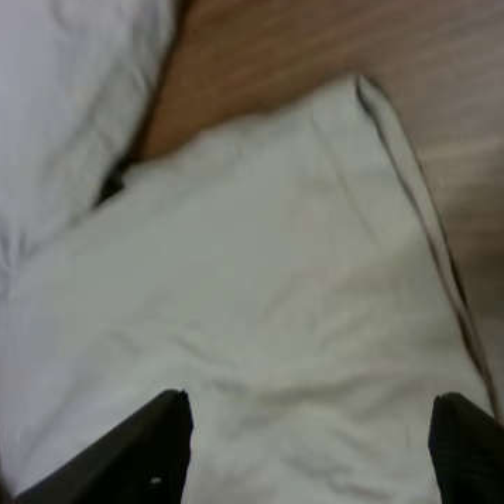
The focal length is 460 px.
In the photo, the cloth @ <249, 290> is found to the left of the gripper.
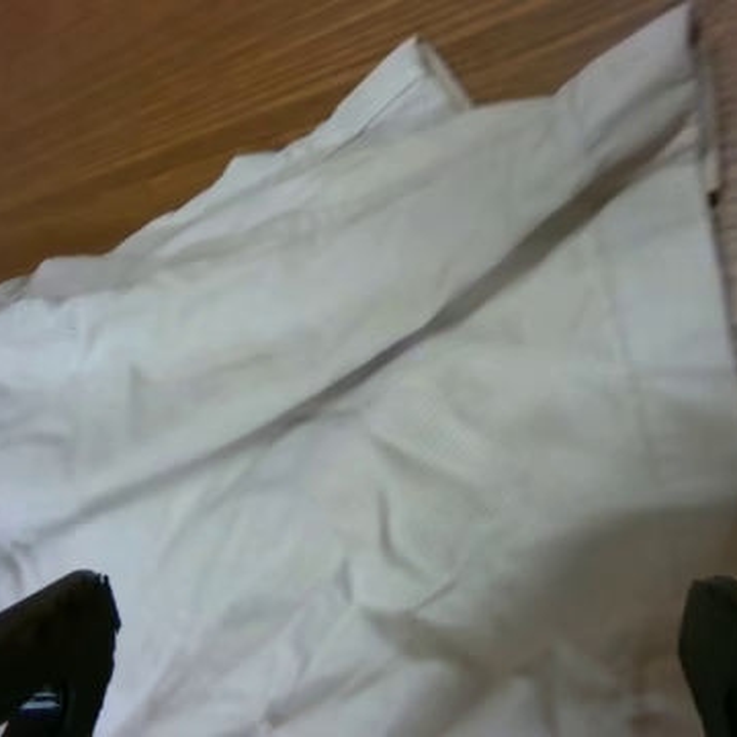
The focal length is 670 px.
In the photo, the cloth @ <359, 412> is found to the left of the gripper.
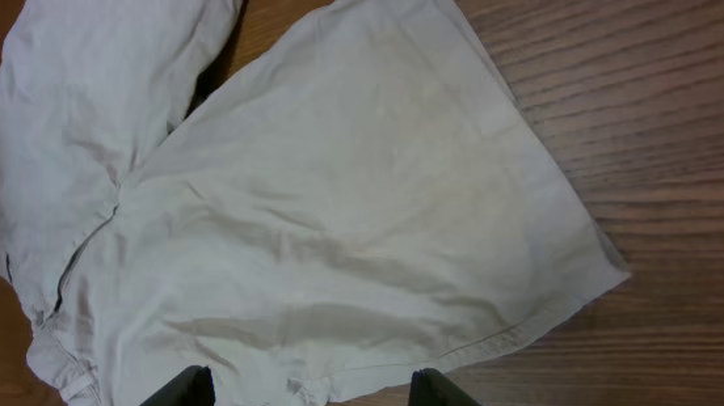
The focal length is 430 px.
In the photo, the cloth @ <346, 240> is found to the right of the gripper.
